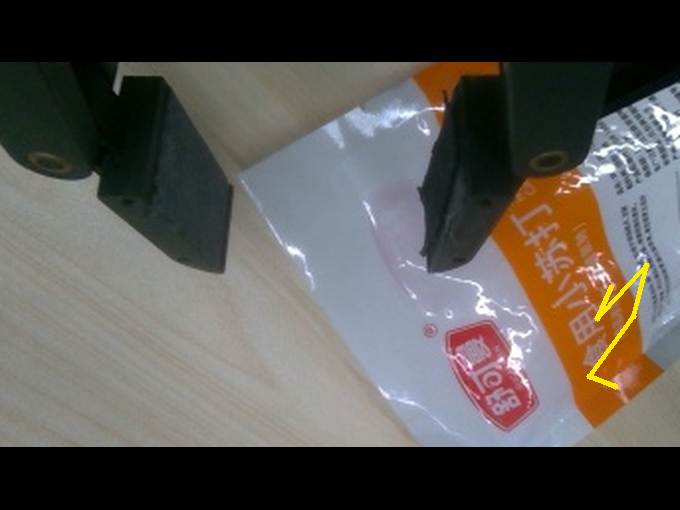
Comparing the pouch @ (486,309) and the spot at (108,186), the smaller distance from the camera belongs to the spot at (108,186).
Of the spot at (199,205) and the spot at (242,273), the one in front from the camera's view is the spot at (199,205).
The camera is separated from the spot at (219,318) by 14 centimeters.
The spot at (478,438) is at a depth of 16 centimeters.
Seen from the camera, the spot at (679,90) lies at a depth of 14 centimeters.
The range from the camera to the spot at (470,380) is 15 centimeters.
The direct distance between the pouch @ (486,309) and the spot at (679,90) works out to 10 centimeters.
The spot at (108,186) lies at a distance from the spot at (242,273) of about 7 centimeters.
